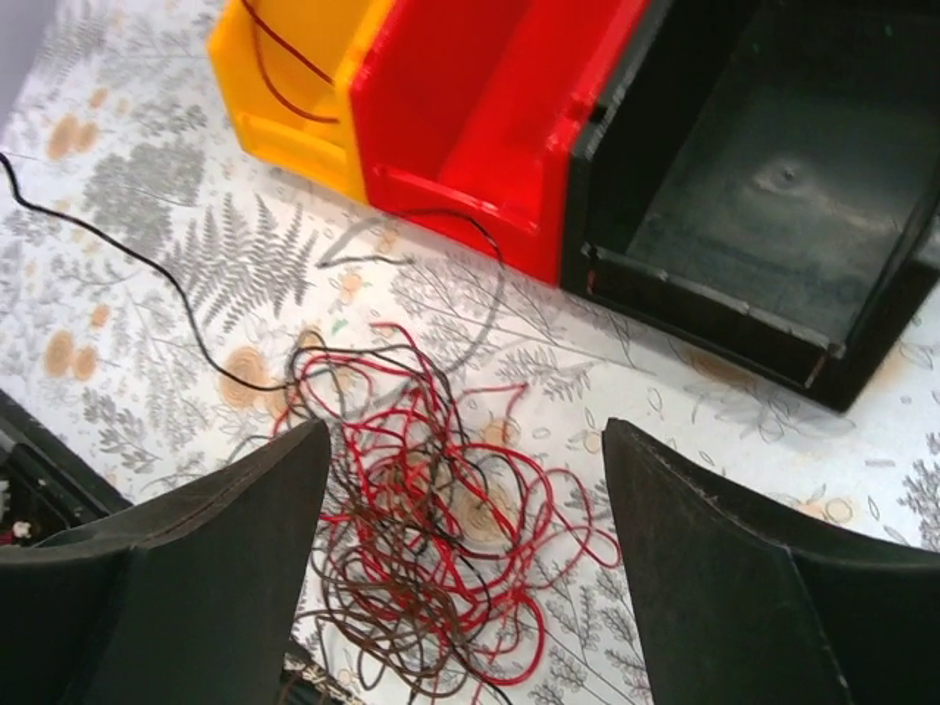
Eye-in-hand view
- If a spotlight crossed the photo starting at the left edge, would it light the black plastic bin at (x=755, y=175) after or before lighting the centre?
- After
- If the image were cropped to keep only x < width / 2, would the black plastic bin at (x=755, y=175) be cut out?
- Yes
